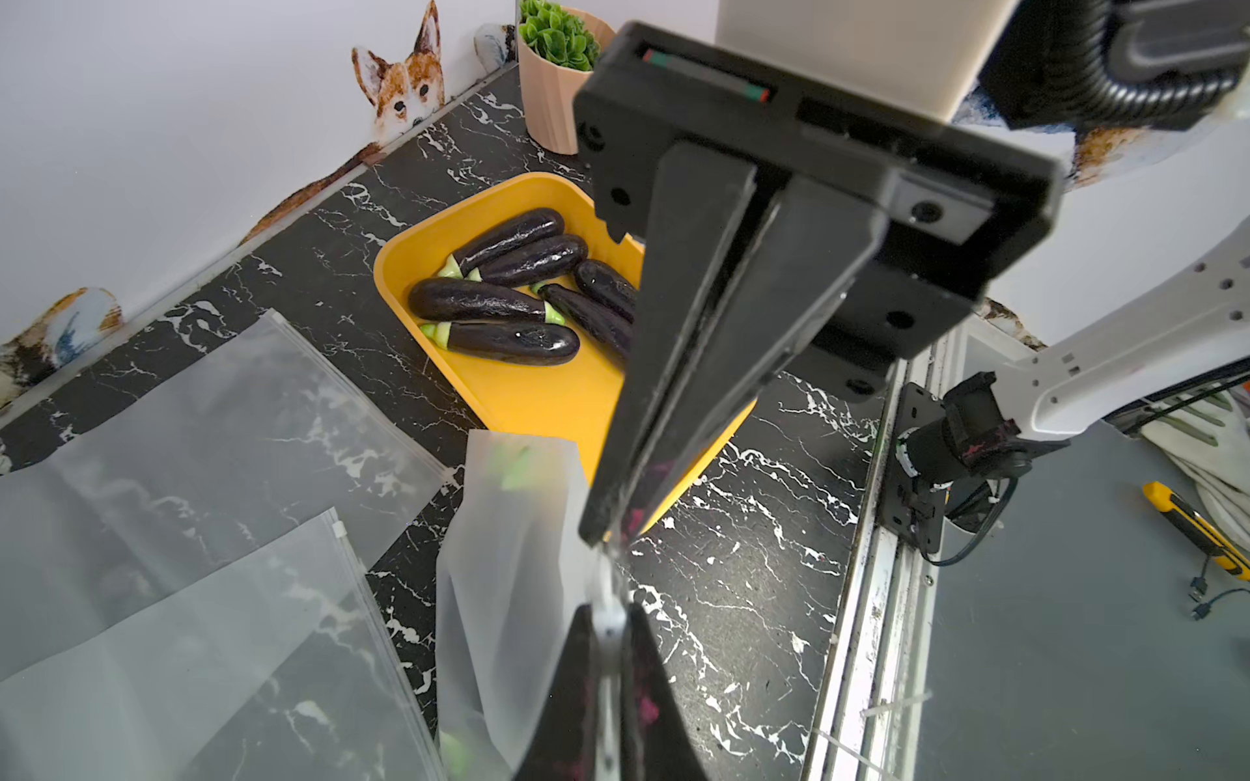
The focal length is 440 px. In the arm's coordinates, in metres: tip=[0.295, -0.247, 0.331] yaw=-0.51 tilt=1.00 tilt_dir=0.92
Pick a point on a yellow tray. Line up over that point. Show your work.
Yellow tray: pixel (527, 399)
Where the gripper would land: (533, 640)
Offset right in the picture ≈ -0.022 m
Offset up in the picture ≈ 0.202 m
Picture right, in the arm's axes = (cos(yaw), sin(yaw)) = (cos(-0.51), sin(-0.51)) = (0.873, -0.488)
Picture up, in the arm's axes = (-sin(yaw), cos(yaw)) = (0.488, 0.873)
Move = offset right × picture right + offset up × picture up = -0.022 × (0.873, -0.488) + 0.202 × (0.488, 0.873) = (0.079, 0.187) m
Target = tip + move = (0.295, -0.247) + (0.079, 0.187) = (0.374, -0.060) m
Distance to move = √(0.079² + 0.187²) = 0.203 m
Already lined up (within 0.02 m)? 0.203 ≥ 0.02, so no
